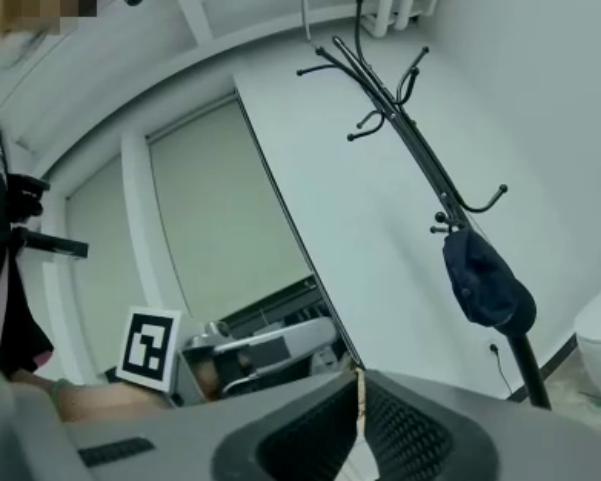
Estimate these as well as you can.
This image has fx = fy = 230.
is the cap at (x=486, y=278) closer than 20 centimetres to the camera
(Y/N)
N.
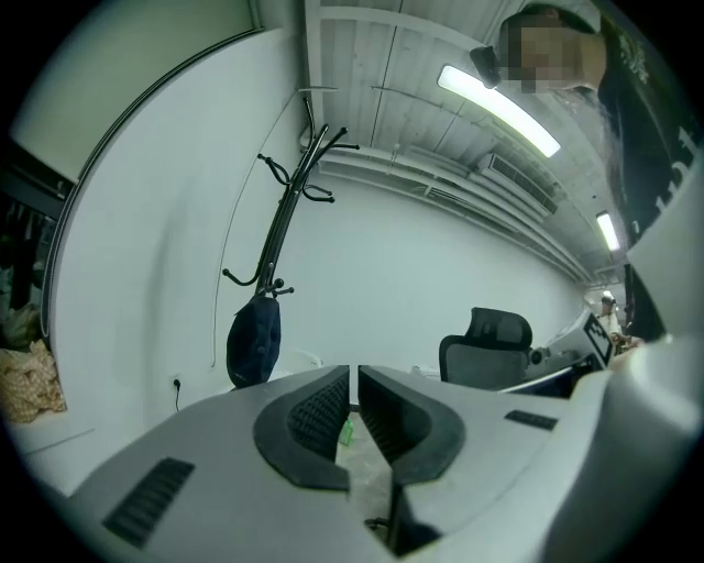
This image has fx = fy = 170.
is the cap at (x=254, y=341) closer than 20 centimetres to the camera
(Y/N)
N.
